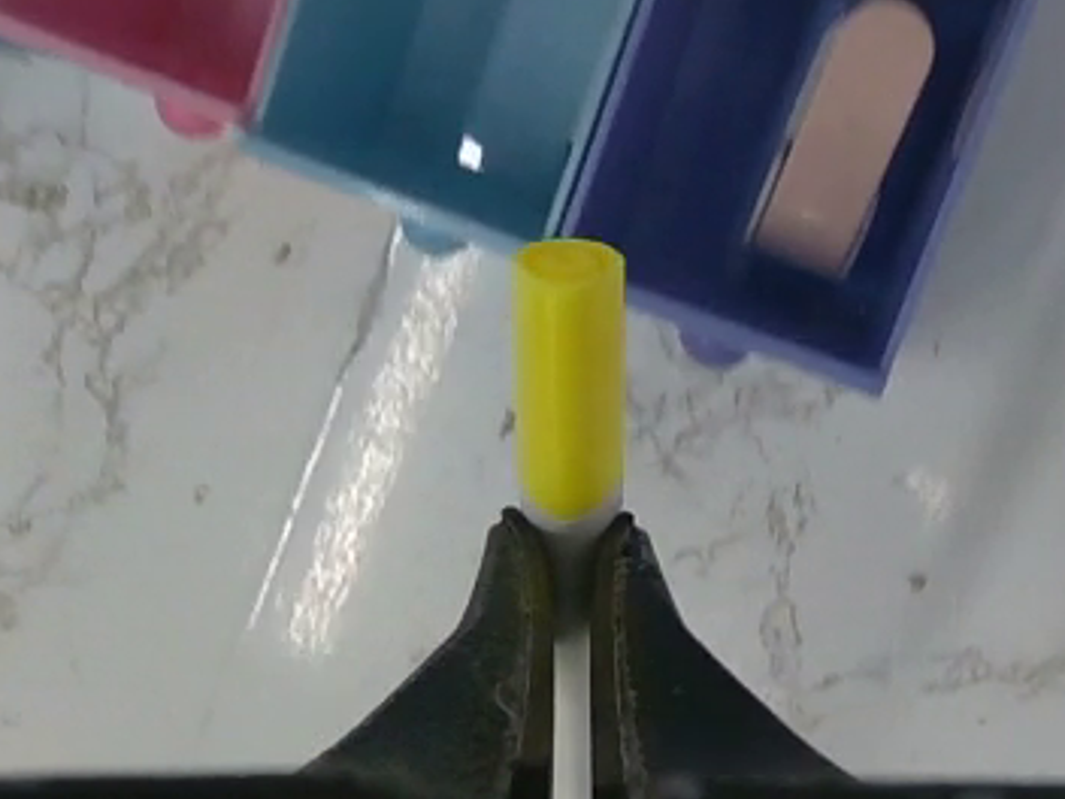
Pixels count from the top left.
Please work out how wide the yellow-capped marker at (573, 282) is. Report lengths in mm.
about 12 millimetres

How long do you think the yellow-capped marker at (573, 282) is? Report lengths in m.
about 0.032 metres

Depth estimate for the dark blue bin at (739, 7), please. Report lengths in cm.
about 30.3 centimetres

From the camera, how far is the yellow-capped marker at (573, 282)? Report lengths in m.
about 0.125 metres

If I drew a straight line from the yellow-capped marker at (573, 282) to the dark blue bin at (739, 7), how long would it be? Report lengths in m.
about 0.201 metres

